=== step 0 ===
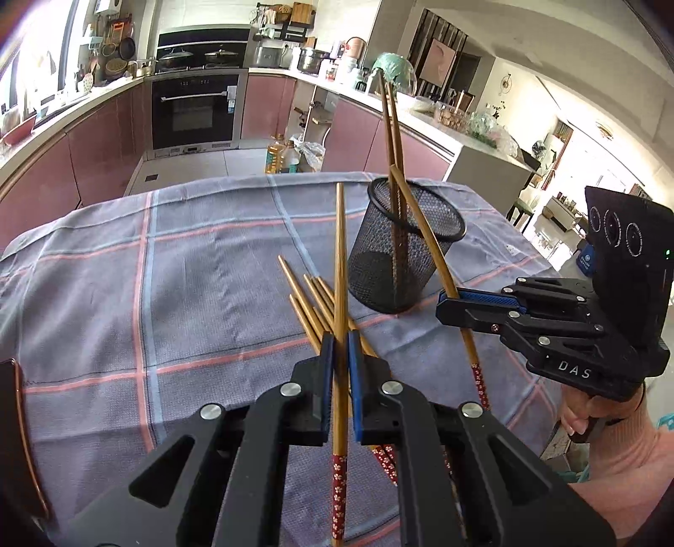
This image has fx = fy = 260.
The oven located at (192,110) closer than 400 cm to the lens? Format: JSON {"estimate": true}
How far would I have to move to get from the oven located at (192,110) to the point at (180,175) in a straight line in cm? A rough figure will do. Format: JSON {"estimate_cm": 63}
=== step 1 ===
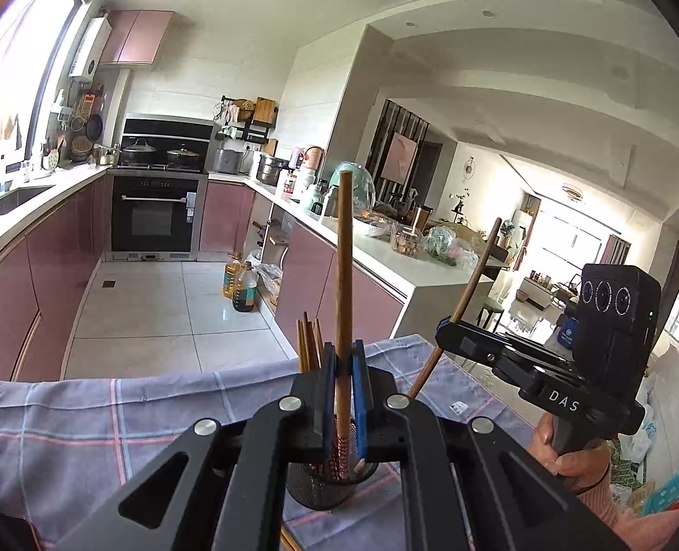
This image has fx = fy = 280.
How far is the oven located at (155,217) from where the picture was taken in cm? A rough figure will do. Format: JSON {"estimate_cm": 187}
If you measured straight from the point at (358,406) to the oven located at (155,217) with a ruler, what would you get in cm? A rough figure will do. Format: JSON {"estimate_cm": 241}
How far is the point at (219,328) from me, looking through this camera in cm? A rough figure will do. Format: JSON {"estimate_cm": 159}
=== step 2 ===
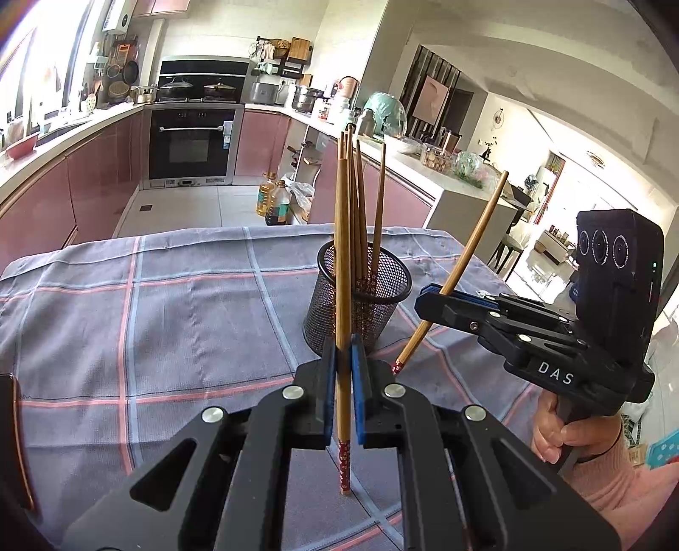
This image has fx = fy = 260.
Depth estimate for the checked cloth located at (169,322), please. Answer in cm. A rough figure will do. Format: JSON {"estimate_cm": 23}
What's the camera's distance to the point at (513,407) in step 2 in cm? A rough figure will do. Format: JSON {"estimate_cm": 25}
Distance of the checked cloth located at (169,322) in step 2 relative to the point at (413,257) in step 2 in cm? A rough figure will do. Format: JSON {"estimate_cm": 41}
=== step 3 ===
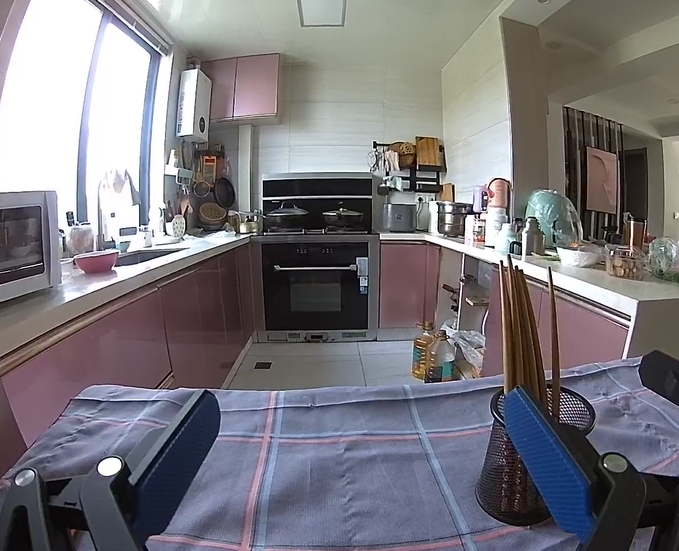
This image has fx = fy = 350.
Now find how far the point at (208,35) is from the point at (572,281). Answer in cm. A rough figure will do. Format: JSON {"estimate_cm": 269}
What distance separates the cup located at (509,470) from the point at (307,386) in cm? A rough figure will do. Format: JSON {"estimate_cm": 182}
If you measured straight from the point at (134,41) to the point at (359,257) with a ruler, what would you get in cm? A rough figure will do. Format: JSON {"estimate_cm": 223}
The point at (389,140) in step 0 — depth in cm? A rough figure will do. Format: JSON {"estimate_cm": 21}
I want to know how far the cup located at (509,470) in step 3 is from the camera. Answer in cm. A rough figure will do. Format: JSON {"estimate_cm": 22}
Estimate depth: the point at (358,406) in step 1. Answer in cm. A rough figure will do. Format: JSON {"estimate_cm": 8}
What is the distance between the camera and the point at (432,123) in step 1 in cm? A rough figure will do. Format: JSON {"estimate_cm": 372}
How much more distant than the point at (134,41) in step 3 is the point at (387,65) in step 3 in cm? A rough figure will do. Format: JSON {"estimate_cm": 109}
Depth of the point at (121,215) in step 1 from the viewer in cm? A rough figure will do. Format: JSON {"estimate_cm": 167}
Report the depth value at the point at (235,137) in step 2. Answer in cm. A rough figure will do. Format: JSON {"estimate_cm": 194}
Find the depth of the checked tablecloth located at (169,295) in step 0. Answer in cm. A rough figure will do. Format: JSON {"estimate_cm": 19}
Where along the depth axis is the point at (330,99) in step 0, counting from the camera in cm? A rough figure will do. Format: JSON {"estimate_cm": 133}
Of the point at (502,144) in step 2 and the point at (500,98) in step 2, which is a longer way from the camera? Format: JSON {"estimate": "point at (502,144) in step 2"}
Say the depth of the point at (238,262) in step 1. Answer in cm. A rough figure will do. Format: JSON {"estimate_cm": 186}
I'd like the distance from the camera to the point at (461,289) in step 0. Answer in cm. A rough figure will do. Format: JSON {"estimate_cm": 16}
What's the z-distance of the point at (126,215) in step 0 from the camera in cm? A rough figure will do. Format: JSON {"estimate_cm": 24}
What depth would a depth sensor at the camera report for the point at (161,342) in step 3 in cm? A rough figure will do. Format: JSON {"estimate_cm": 107}
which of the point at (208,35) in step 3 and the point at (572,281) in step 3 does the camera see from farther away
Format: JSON {"estimate": "point at (208,35) in step 3"}
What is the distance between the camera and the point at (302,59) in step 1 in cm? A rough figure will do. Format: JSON {"estimate_cm": 210}
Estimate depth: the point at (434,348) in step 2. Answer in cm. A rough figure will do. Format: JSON {"estimate_cm": 30}
